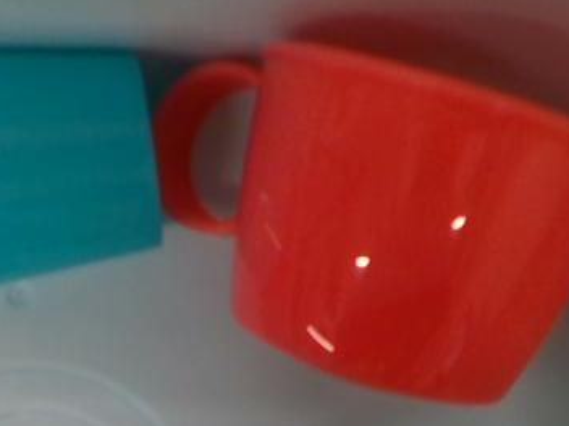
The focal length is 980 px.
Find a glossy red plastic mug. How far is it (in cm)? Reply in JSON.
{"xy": [424, 218], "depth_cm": 13.0}
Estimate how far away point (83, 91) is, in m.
0.15
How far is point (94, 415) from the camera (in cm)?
18.3
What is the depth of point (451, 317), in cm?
13.6
